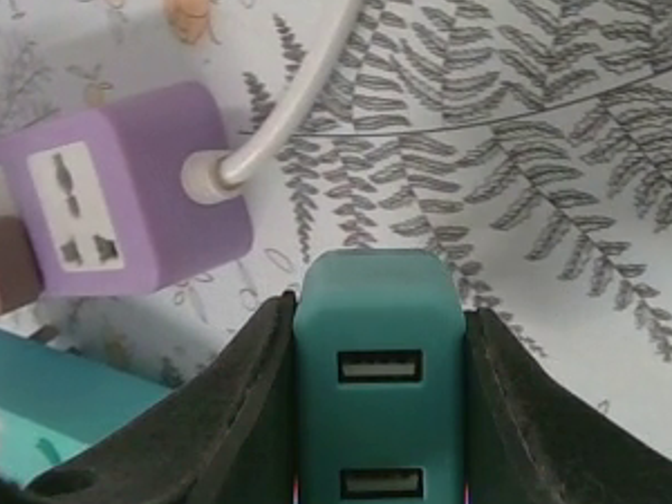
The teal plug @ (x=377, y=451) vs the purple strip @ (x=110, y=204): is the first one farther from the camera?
No
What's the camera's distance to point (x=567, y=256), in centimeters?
Around 17.1 centimeters.
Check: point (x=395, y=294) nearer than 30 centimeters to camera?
Yes
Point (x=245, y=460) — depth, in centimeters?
8.4 centimeters from the camera.
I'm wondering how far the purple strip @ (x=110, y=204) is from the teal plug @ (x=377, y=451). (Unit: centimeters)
It comes to 11.7 centimeters.
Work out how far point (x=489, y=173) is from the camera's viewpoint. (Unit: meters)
The camera is 0.177 meters from point (x=489, y=173).
